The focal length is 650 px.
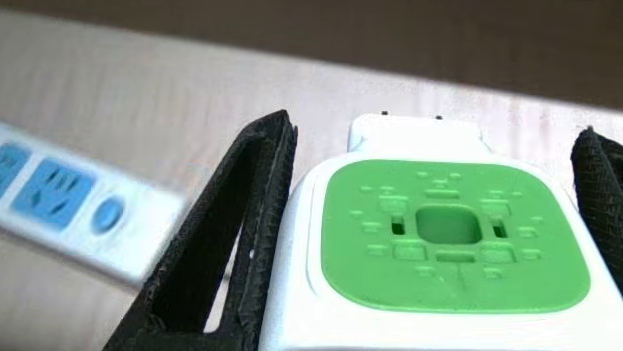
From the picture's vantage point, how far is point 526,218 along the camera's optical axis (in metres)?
0.080

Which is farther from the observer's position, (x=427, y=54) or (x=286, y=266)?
(x=427, y=54)

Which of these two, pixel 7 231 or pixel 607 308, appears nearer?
pixel 607 308

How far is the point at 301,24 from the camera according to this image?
43.0cm

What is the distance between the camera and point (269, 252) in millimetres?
86

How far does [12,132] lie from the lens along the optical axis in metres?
0.370

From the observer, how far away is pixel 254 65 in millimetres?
416

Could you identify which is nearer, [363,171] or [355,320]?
[355,320]

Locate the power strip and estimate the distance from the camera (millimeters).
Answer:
(25, 187), 353 millimeters

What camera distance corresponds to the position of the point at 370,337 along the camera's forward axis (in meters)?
0.065

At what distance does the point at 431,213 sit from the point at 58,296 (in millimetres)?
318

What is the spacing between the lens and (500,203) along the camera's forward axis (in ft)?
0.269

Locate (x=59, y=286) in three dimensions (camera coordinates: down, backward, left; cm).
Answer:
(5.9, -35.8, 13.3)

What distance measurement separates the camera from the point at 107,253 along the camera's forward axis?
0.335 m

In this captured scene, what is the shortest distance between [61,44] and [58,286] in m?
0.163

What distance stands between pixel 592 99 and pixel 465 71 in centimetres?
8.3

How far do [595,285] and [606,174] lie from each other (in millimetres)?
31

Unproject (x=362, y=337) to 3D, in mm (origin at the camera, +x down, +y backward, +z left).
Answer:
(16, -65, -5)
